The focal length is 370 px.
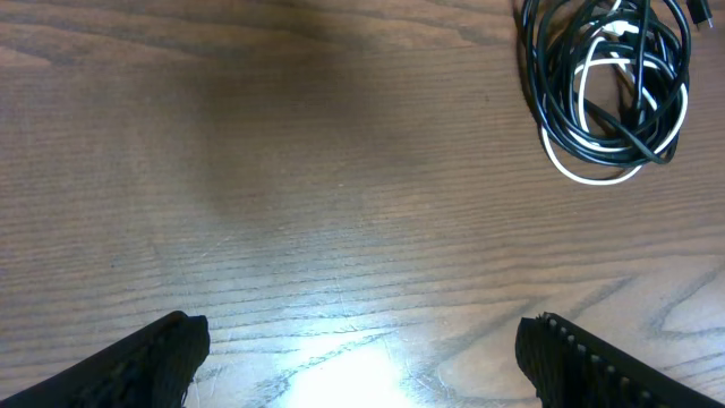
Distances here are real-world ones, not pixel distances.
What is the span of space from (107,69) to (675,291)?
426mm

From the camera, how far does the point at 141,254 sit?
0.677ft

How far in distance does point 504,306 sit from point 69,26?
0.314 metres

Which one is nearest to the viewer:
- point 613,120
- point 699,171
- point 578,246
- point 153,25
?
point 153,25

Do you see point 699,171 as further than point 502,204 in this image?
Yes

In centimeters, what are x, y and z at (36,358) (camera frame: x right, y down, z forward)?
(-17.7, 8.3, 19.6)

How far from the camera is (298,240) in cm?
22.6

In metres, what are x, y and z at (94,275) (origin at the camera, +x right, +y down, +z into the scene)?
(-0.150, 0.039, 0.202)

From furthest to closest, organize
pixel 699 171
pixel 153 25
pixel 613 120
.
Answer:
pixel 699 171
pixel 613 120
pixel 153 25

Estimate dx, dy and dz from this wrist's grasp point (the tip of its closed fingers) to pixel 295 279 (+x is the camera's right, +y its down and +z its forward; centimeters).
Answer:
(-4.2, 1.2, 13.0)

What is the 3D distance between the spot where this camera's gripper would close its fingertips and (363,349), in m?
0.153

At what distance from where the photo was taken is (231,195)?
0.217 metres

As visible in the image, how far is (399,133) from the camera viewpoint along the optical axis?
0.239 metres

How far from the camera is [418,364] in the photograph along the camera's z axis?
244 millimetres

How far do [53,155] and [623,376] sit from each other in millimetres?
258

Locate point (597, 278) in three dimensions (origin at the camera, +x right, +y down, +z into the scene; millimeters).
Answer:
(174, 55, 274)

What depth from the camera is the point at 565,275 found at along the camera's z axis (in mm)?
268

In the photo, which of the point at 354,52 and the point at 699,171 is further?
the point at 699,171

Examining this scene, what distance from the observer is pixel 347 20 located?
230mm

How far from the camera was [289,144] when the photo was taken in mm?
224

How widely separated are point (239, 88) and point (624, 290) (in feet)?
1.021

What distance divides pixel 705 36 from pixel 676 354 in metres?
0.255

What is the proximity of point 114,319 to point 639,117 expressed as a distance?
1.199 ft

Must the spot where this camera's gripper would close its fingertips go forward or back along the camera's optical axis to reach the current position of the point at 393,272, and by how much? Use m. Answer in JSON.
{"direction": "forward", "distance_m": 0.144}

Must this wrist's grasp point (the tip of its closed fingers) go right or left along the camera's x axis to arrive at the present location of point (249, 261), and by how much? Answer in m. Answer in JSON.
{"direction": "left", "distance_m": 0.068}

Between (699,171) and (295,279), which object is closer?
(295,279)

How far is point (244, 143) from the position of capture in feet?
0.715
